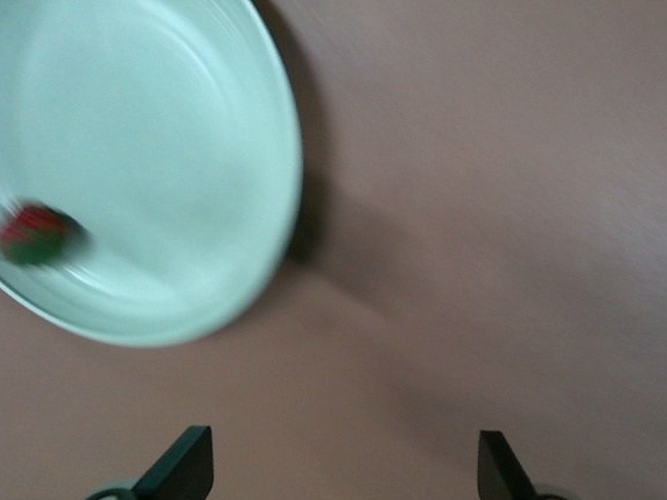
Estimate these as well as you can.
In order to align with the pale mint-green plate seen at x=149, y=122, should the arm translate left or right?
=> left
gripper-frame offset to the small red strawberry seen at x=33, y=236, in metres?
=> left 0.162 metres; up 0.081 metres; forward 0.069 metres
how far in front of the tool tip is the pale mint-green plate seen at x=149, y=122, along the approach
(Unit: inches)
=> about 2.4 inches
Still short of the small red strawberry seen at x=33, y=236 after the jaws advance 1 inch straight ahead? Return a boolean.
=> true
